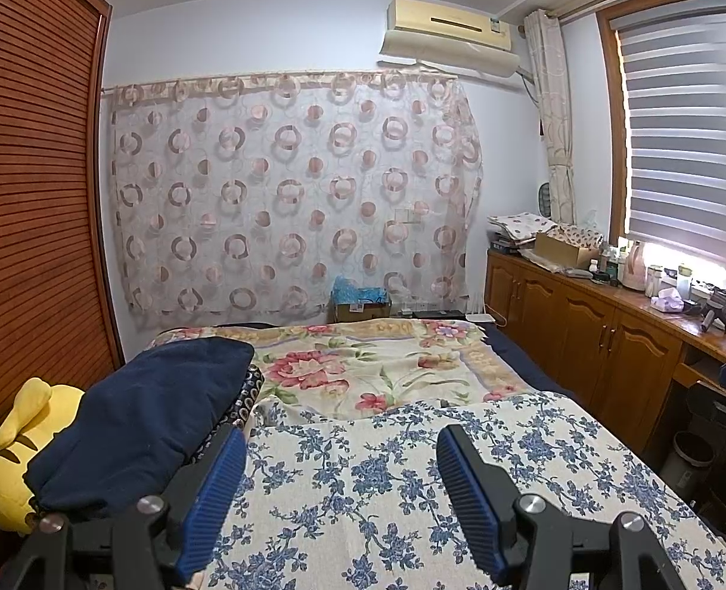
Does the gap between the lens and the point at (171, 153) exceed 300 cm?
No.

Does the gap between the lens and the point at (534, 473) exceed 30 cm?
Yes.

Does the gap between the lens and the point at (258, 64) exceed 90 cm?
Yes.

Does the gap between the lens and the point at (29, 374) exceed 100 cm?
No.

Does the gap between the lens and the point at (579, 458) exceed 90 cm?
No.

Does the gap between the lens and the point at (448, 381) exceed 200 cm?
No.

